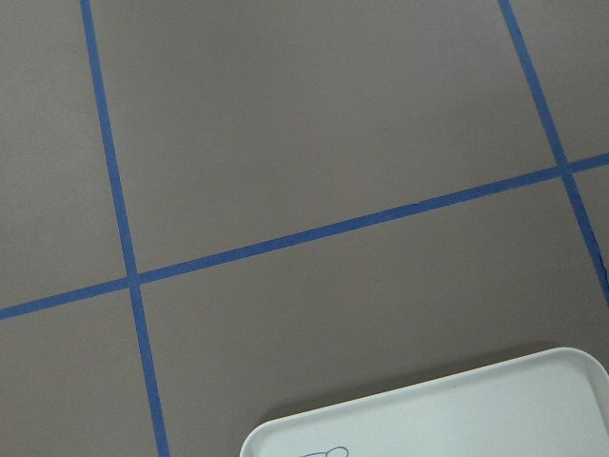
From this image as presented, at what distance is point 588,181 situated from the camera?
1.273 ft

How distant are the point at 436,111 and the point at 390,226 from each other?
115 mm

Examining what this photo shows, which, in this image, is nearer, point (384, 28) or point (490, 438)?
point (490, 438)

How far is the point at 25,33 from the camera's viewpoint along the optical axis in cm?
45.5

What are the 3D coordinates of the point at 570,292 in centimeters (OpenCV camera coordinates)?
(22.5, 5.2, 37.5)

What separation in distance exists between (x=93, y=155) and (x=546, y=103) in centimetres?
42.7

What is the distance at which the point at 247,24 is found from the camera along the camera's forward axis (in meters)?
0.44

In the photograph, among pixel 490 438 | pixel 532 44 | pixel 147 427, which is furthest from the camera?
pixel 532 44

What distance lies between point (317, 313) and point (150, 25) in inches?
13.02

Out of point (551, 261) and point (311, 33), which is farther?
point (311, 33)

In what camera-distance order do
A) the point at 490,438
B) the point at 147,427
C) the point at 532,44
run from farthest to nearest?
1. the point at 532,44
2. the point at 147,427
3. the point at 490,438

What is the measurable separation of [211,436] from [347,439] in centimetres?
11.6

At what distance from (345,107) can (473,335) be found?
0.767 feet

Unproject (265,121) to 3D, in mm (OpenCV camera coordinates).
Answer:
(-38, -104, 420)

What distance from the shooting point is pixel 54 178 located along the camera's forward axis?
0.43 m

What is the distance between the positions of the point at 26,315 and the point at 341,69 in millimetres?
375

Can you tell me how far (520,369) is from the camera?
36.6 centimetres

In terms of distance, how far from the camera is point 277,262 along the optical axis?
399mm

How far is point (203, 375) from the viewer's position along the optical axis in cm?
38.8

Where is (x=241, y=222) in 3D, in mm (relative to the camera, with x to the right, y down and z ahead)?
(-59, -8, 407)

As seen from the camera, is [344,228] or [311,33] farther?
[311,33]

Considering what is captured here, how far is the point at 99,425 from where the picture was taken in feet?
1.28

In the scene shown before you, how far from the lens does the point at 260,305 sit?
39.4 cm
